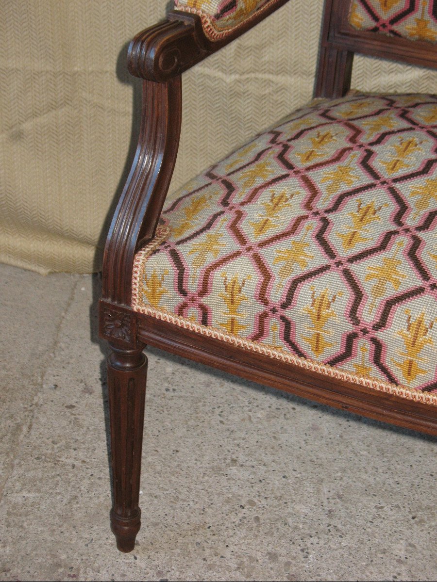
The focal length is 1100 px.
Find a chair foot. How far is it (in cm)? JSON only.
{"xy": [125, 440], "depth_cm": 132.7}
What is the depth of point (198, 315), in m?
1.201
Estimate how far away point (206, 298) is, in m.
1.189
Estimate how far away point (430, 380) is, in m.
1.127
